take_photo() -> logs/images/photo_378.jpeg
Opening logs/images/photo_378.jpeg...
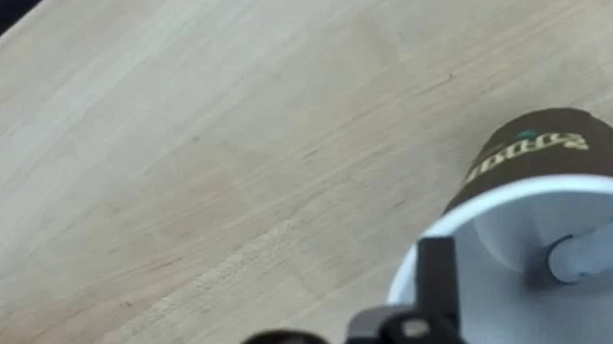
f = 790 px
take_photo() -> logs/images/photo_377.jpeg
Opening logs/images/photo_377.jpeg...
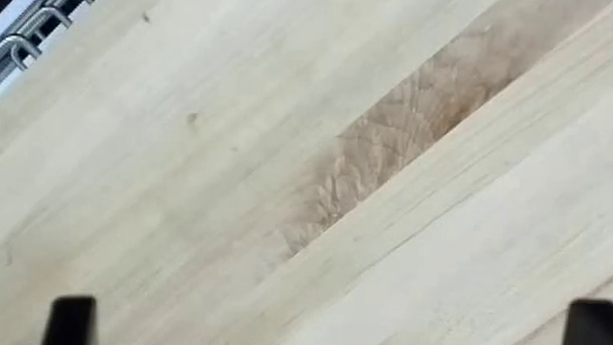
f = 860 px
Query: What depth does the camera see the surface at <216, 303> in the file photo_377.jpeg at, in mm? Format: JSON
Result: {"estimate_mm": 546}
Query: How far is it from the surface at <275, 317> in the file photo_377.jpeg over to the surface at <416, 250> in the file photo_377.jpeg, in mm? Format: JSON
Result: {"estimate_mm": 98}
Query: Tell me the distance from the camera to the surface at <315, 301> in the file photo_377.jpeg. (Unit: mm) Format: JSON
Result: {"estimate_mm": 553}
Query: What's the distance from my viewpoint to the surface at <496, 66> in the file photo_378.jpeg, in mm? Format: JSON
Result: {"estimate_mm": 260}
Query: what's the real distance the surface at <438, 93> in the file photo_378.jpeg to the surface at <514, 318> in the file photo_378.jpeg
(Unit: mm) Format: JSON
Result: {"estimate_mm": 82}
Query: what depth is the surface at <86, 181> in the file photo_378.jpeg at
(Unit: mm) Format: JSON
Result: {"estimate_mm": 316}
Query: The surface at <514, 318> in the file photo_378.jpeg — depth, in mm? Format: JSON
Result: {"estimate_mm": 259}
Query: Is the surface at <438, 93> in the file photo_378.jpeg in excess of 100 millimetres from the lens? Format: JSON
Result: {"estimate": true}
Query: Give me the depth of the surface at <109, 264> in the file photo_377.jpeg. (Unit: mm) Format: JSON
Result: {"estimate_mm": 530}
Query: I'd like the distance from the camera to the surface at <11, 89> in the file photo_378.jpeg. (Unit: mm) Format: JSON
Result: {"estimate_mm": 311}
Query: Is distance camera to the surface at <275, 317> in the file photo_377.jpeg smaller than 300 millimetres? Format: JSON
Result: {"estimate": false}
